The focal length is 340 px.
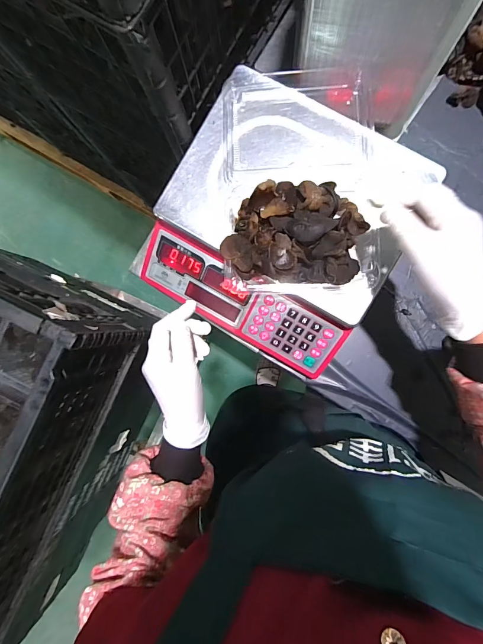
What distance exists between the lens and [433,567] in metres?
0.212

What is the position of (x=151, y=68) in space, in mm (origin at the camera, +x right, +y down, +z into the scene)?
(-97, -273, 367)

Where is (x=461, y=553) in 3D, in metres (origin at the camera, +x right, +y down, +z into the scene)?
(0.144, 0.152, 0.223)

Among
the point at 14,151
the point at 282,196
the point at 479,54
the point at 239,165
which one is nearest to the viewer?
the point at 282,196

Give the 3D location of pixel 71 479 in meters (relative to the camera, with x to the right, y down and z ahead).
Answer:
(-0.240, 0.223, 0.482)

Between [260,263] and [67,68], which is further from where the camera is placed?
[67,68]

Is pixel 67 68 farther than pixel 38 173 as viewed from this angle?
No

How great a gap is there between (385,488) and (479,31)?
59.1 cm

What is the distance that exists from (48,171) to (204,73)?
44.68 inches

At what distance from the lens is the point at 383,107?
46.2 cm

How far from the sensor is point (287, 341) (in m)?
0.472

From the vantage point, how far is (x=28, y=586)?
497 millimetres

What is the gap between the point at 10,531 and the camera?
1.265ft

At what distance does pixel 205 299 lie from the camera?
489mm

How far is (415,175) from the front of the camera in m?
0.401

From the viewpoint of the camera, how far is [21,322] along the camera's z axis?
0.303 m

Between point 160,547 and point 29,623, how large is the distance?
18.59 inches

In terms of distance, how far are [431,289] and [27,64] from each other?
2.317ft

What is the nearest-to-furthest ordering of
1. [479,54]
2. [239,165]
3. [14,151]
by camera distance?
[239,165], [479,54], [14,151]

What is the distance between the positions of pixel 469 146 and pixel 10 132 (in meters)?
1.478

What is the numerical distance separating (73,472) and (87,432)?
0.064 m

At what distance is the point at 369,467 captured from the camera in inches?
11.48

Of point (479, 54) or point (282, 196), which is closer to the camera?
point (282, 196)
